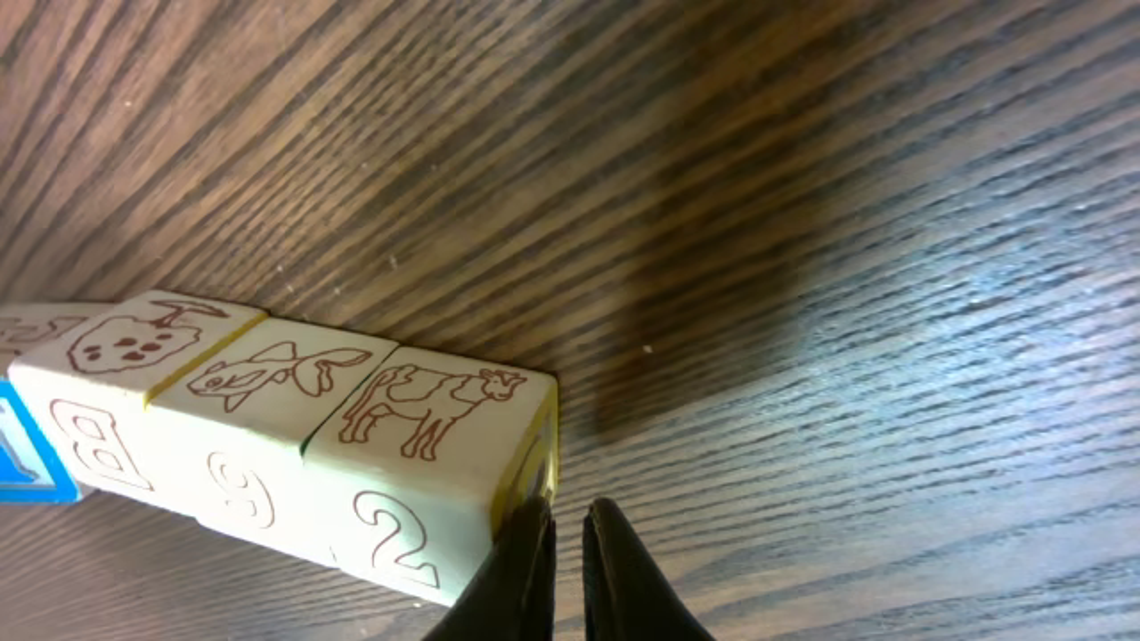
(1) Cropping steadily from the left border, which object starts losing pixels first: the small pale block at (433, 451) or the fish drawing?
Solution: the fish drawing
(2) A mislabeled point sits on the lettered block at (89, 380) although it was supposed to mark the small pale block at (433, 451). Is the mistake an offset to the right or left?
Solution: left
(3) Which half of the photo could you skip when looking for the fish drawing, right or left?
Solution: right
